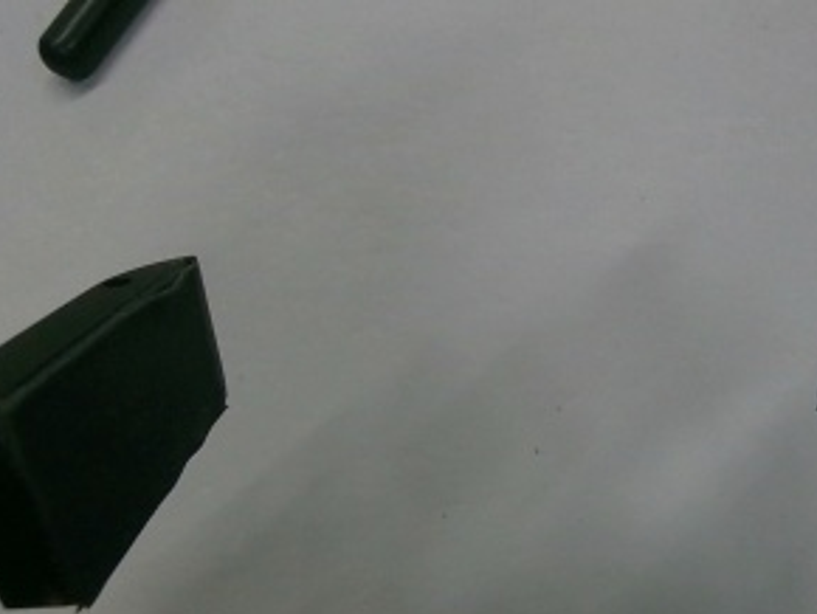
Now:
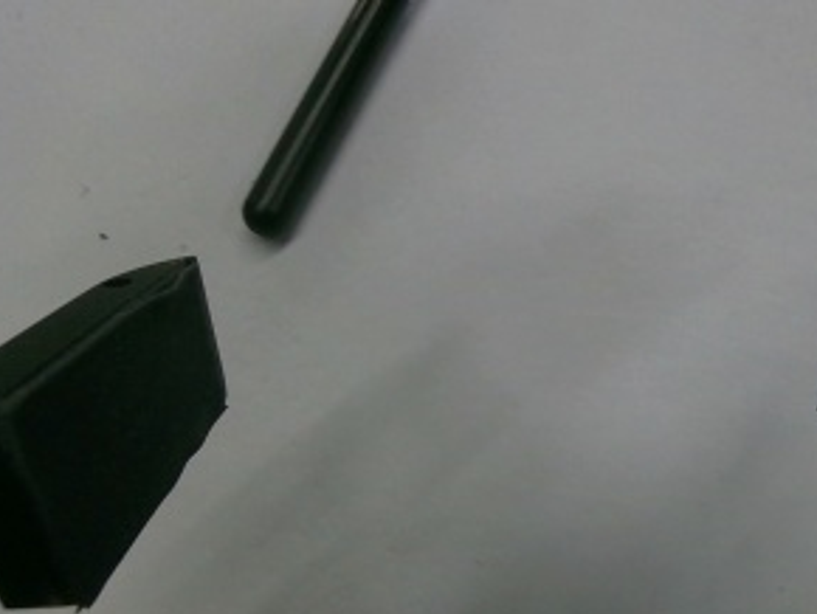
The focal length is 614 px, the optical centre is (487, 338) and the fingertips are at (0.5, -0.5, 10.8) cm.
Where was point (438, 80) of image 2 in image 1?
out of view
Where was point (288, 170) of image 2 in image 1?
[89, 10]
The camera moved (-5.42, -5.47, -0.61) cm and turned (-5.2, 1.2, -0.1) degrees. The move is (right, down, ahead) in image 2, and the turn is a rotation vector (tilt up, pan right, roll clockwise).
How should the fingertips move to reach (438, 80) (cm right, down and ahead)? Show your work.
In image 1: out of view, so can't triangulate
Estimated depth ≈ 16.4 cm
Right of the camera = (x − centre x) × depth / focal length = (438 − 487) × 16.4 / 614 = -1.3 cm
Down from the camera = (y − centre y) × depth / focal length = (80 − 338) × 16.4 / 614 = -6.9 cm
Offset = (right, down, depth) − fingertips = (-1.3, -6.9, 16.4) − (0.5, -0.5, 10.8) = (-1.8, -6.4, 5.6) cm
Is that point where the fingertips would close? no
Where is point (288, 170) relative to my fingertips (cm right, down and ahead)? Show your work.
In image 1: (89, 10)
Lens distortion: small
With the camera's turn undone = (89, 10) rotated by (5.2, -1.2, 0.1) degrees = (48, -72)
Shift in y = -72 − 170 = -242 px
Pixels from centre = -72 − 338 = -410 px
Depth = (focal length × move down − pixels from centre × move ahead) / shift = (614 × (-5.47) − (-410) × (-0.61)) / (-242) = (-3358.58 − 250.1) / (-242) = -3608.68 / (-242) = 14.9 cm
Right of the camera = (x − centre x) × depth / focal length = (288 − 487) × 14.9 / 614 = -4.8 cm
Down from the camera = (y − centre y) × depth / focal length = (170 − 338) × 14.9 / 614 = -4.1 cm
Offset = (right, down, depth) − fingertips = (-4.8, -4.1, 14.9) − (0.5, -0.5, 10.8) = (-5.3, -3.6, 4.1) cm
Is that point where the fingertips would close? no
